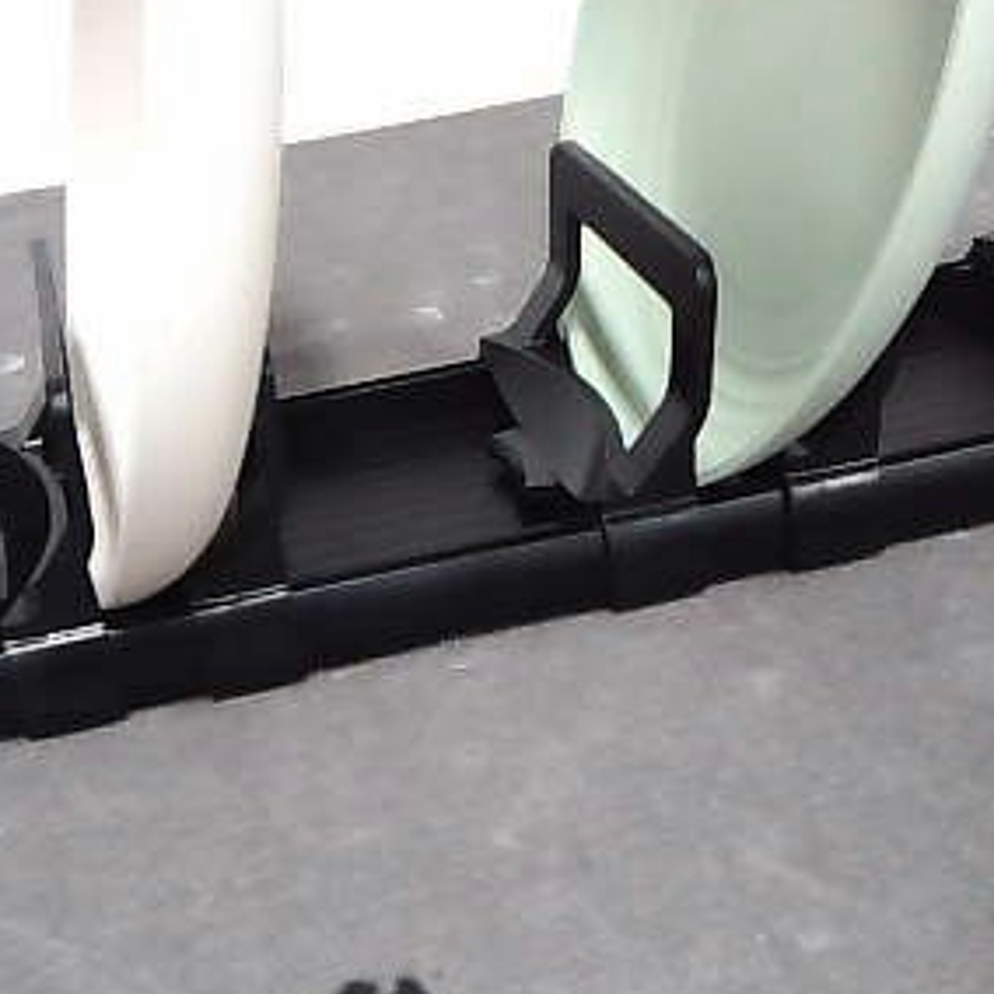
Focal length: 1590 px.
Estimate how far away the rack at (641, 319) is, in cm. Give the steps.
True size ≈ 10.5 cm
Opposite edges: (608, 169), (700, 586)
Size in pixels = √((700 − 608)² + (586 − 169)²) = 427 px
Depth = focal length × true size / size in pixels = 1590 × 10.5 / 427 = 39.1 cm
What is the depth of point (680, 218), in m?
0.43
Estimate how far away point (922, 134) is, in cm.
29.5
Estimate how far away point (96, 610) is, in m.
0.35
